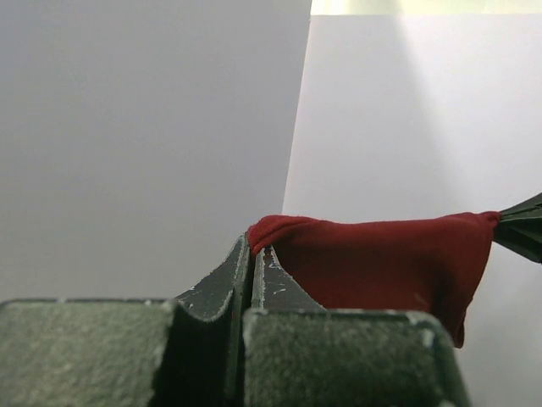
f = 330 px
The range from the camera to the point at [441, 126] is 757 mm.
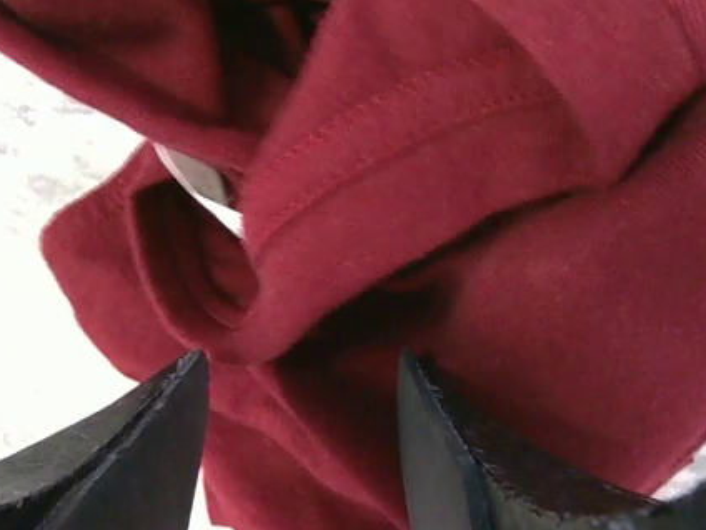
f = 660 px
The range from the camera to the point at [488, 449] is 91 mm.
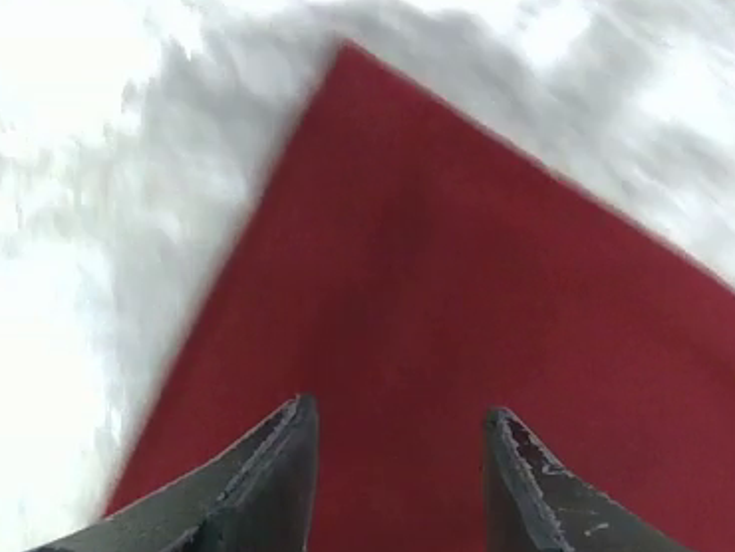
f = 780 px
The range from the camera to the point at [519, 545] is 84 mm.
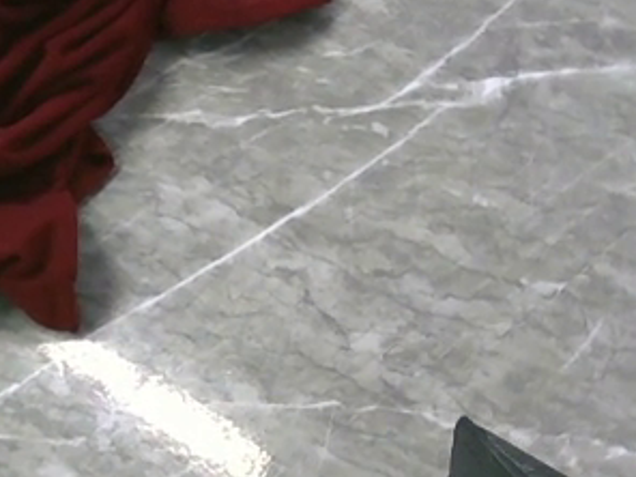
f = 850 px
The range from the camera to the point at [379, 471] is 326 mm.
